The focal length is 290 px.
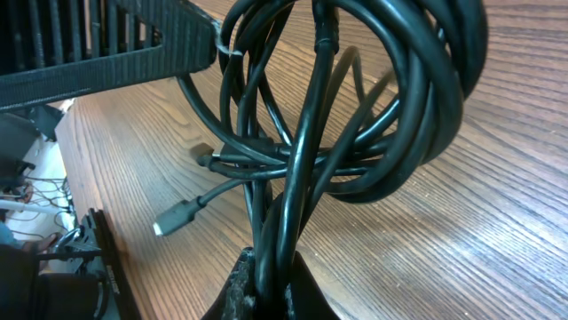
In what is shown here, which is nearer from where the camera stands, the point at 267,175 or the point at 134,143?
the point at 267,175

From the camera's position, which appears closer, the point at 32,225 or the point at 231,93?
the point at 231,93

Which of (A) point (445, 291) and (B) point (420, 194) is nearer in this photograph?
(A) point (445, 291)

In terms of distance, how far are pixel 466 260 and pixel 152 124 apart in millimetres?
453

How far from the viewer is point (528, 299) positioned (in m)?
0.17

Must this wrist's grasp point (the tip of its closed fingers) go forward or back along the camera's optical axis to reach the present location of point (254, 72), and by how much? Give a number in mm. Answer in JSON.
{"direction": "forward", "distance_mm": 20}

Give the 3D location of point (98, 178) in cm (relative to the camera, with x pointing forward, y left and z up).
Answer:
(50.5, 32.3, -3.5)

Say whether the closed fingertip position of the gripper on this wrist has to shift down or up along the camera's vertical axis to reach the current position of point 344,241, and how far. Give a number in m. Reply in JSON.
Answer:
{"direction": "down", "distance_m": 0.034}

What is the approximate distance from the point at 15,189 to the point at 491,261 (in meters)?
3.90

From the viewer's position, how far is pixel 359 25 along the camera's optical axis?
30.7cm

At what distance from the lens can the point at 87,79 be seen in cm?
8.7

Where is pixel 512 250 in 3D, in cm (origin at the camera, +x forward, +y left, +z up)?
(18.2, -14.7, -5.8)

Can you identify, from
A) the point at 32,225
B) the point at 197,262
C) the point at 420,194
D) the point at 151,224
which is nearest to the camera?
the point at 420,194

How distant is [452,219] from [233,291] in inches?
7.61

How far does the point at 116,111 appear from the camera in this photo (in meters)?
0.56

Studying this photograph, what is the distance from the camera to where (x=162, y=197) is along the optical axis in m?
0.39

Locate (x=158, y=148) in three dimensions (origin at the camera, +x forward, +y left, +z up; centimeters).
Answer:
(43.5, 18.7, 1.6)

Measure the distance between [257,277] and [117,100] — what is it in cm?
61.5

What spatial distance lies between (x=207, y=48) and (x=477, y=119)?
0.699 ft

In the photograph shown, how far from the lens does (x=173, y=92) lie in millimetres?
467

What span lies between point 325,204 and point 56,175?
131.16 inches

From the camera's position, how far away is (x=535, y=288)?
17.1 cm

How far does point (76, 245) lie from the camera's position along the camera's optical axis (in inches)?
15.70

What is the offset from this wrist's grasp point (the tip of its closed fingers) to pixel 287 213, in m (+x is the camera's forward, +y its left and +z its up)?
(-0.019, -0.002, 0.020)

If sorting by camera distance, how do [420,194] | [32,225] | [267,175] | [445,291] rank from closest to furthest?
[267,175]
[445,291]
[420,194]
[32,225]

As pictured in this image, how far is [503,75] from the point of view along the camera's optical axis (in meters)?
0.22

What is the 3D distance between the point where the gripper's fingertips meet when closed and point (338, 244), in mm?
159
